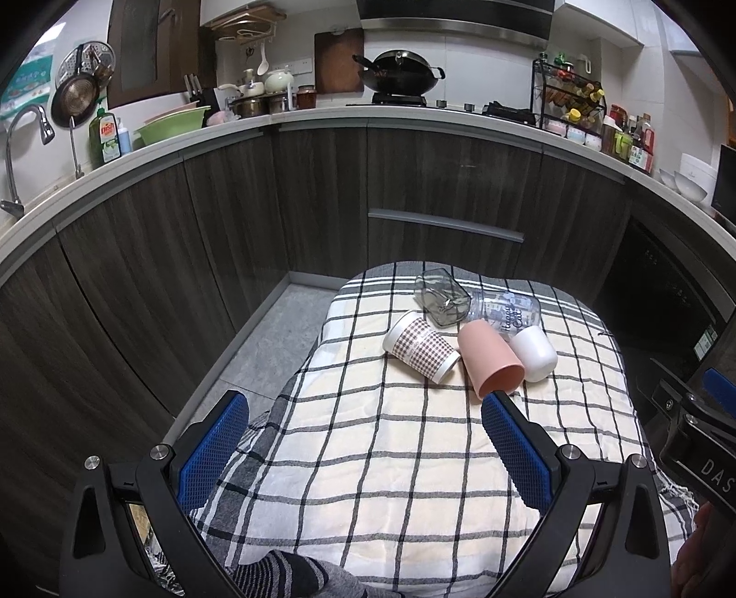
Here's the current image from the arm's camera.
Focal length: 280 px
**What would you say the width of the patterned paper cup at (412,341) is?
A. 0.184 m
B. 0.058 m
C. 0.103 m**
B

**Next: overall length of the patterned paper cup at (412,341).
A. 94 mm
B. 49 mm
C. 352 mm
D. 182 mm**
A

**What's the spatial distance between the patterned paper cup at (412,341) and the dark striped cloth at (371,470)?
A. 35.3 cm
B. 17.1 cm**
B

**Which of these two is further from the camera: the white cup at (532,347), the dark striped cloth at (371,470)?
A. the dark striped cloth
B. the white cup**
B

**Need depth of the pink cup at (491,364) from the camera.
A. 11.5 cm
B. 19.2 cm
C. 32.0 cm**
C

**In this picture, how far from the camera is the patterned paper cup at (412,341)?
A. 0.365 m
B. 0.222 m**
A

